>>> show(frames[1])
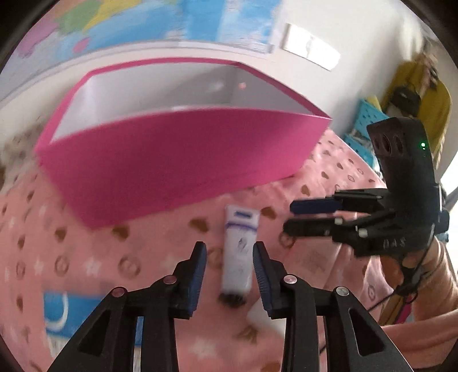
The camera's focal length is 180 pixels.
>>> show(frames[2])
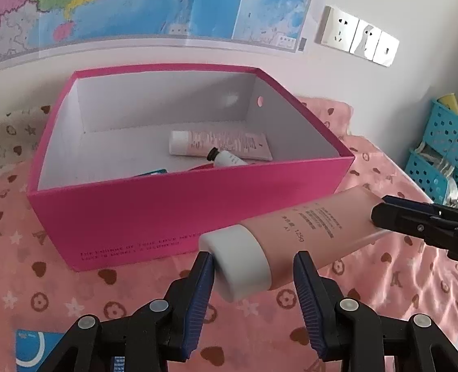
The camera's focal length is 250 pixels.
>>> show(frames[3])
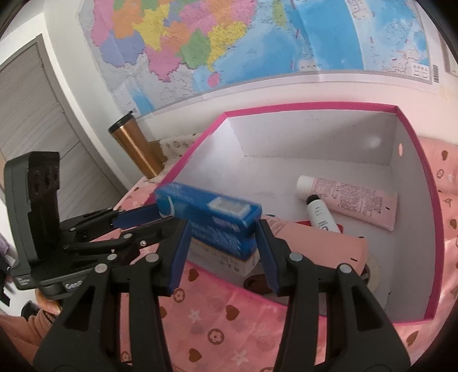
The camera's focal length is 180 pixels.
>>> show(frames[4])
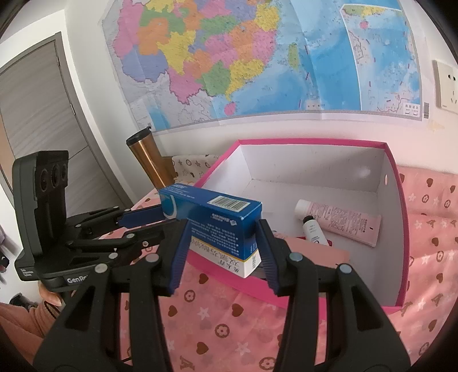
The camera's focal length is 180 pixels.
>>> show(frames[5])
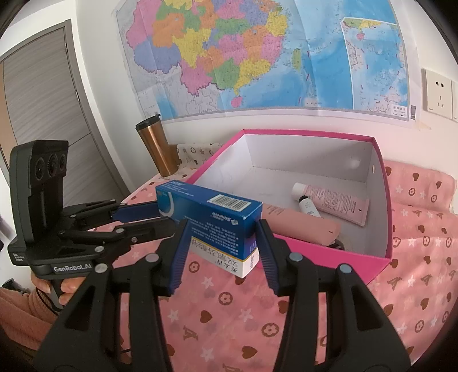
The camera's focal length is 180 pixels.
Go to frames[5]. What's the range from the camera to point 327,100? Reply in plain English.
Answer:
About 27.4 cm from the camera.
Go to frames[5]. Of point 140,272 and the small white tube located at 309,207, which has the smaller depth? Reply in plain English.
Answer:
Should be point 140,272.
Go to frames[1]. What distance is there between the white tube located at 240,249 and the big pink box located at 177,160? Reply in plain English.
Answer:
Around 9.3 cm.
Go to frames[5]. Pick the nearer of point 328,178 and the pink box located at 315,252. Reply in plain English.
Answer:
The pink box located at 315,252, it seems.
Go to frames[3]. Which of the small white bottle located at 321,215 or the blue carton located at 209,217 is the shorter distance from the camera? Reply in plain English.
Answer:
the blue carton
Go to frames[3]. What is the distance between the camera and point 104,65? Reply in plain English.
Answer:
Point 104,65 sits about 43.9 cm away.
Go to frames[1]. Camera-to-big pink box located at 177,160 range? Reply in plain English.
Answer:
Somewhere near 12.7 cm.
